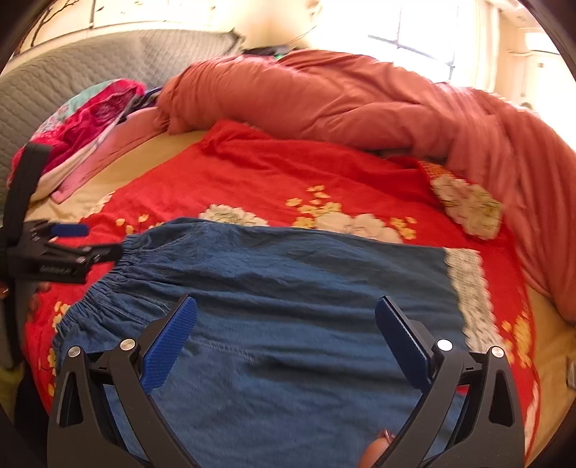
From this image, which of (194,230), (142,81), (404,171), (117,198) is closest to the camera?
(194,230)

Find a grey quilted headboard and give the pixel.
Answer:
(90, 61)

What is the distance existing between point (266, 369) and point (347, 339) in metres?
0.079

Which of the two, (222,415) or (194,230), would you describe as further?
(194,230)

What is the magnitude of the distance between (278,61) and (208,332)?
28.91 inches

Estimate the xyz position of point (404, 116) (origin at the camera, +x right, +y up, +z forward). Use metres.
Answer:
(0.244, 0.247, 0.357)

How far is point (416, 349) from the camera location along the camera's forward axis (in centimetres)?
6.5

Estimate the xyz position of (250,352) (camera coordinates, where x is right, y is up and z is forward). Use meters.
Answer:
(-0.030, -0.095, 0.164)

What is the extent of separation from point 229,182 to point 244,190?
0.140ft

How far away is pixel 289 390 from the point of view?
14.8 centimetres

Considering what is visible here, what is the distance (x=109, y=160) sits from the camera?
52.3 cm

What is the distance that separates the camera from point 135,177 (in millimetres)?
445

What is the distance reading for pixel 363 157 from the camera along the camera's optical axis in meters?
0.428

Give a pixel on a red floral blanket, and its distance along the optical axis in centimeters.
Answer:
[270,179], 41.4 centimeters

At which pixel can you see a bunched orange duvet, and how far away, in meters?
(360, 100), 0.428 meters

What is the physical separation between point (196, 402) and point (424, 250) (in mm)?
325

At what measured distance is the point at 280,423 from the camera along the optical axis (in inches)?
4.90

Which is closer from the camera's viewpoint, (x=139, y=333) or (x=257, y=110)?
(x=139, y=333)

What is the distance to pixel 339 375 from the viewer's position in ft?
0.510

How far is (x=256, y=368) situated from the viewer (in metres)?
0.157
